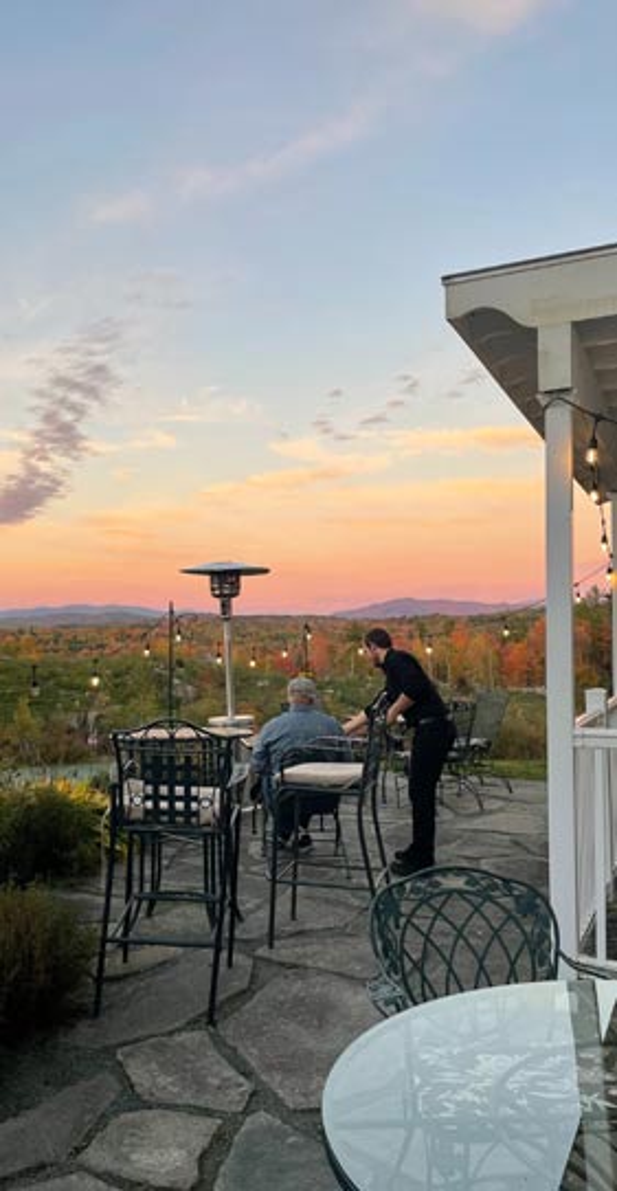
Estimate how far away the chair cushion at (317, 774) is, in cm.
415.2
